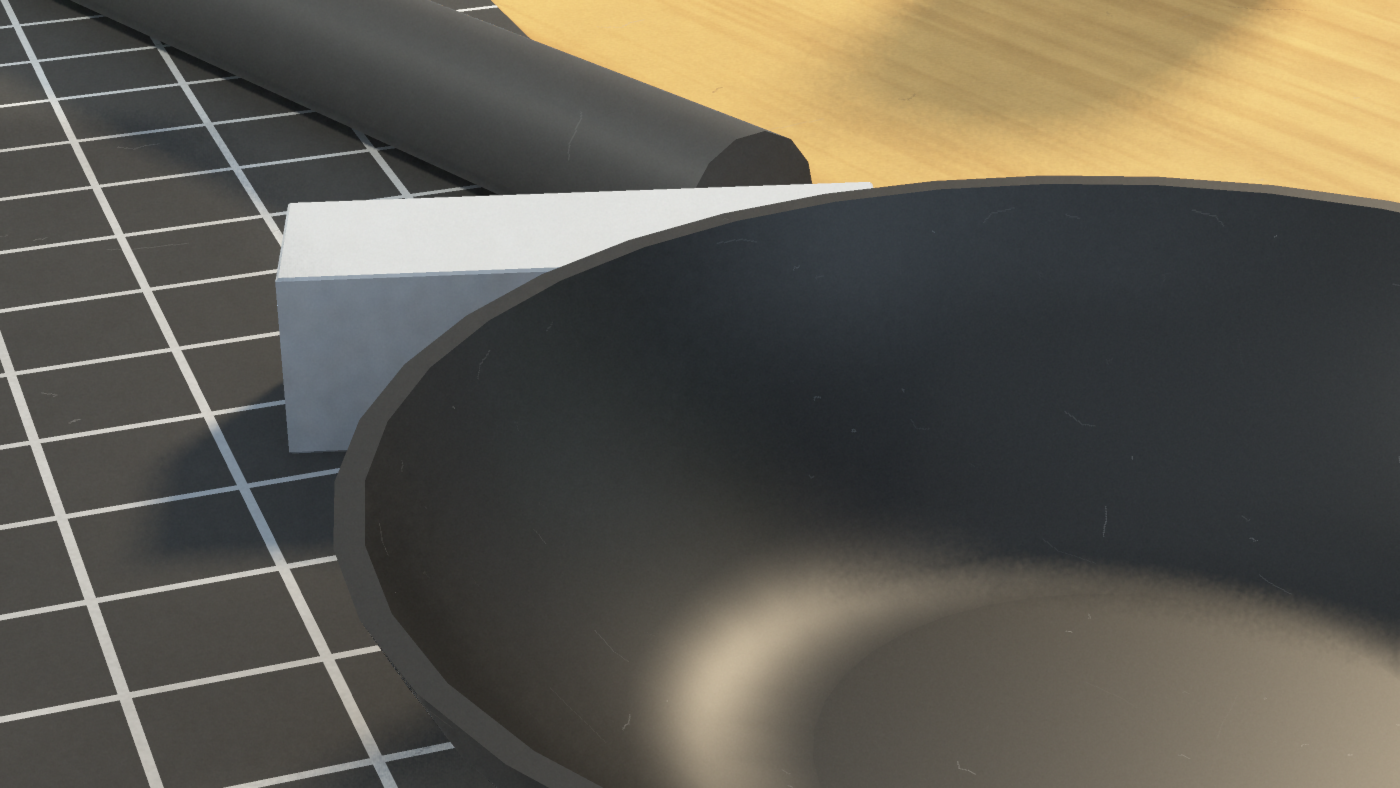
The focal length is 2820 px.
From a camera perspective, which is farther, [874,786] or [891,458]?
[891,458]

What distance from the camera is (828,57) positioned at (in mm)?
520

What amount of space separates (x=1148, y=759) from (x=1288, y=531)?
50 millimetres

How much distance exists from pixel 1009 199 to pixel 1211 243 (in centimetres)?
2.5

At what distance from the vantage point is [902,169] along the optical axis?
18.39 inches

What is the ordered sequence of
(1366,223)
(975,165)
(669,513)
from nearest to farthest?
1. (669,513)
2. (1366,223)
3. (975,165)

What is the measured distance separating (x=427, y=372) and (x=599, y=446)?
27 millimetres

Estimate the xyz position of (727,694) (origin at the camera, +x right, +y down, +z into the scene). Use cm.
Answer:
(0.3, 3.3, 30.6)

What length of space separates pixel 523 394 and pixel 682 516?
24mm

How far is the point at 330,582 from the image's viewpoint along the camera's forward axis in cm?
33.8

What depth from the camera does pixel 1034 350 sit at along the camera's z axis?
0.348m

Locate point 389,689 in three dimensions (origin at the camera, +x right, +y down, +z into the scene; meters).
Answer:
(-0.035, 0.033, 0.316)

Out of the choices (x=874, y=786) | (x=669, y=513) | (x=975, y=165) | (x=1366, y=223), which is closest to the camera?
(x=874, y=786)

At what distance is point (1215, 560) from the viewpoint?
1.089 feet

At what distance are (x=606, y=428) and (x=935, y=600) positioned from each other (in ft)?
0.140

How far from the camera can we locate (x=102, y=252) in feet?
1.424

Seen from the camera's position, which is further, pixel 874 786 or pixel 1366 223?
pixel 1366 223

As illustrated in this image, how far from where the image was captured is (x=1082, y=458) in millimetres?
342

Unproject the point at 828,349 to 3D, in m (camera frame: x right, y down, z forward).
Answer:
(0.016, -0.005, 0.343)

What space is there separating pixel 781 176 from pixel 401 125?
0.244 ft

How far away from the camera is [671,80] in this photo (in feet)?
1.672

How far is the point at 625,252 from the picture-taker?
0.333m
